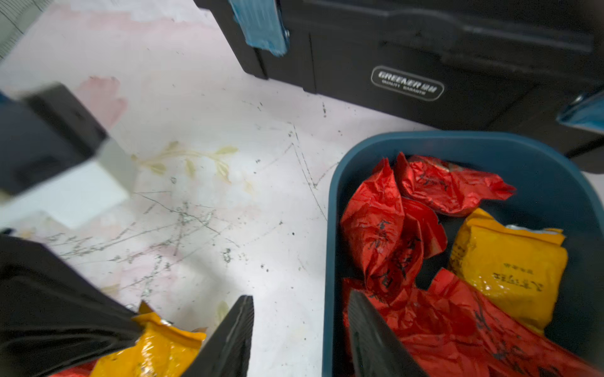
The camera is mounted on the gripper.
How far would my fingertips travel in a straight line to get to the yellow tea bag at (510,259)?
Roughly 5.9 in.

